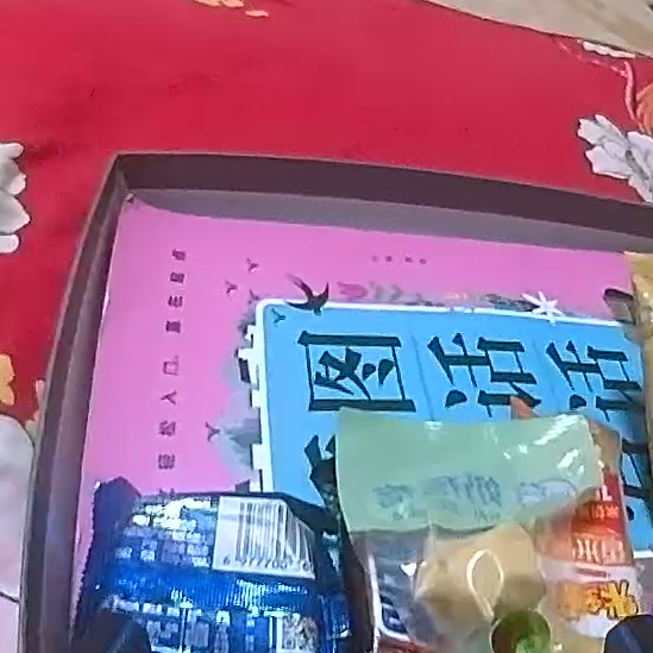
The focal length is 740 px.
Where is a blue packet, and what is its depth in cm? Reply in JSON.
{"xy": [209, 581], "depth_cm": 17.4}
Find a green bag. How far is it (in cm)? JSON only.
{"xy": [459, 497], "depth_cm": 19.8}
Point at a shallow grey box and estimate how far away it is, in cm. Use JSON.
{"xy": [399, 183], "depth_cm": 30.8}
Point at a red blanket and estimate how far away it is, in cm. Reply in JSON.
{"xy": [281, 93], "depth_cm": 39.1}
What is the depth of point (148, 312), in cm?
25.3
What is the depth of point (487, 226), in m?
0.325
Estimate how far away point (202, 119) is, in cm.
35.5
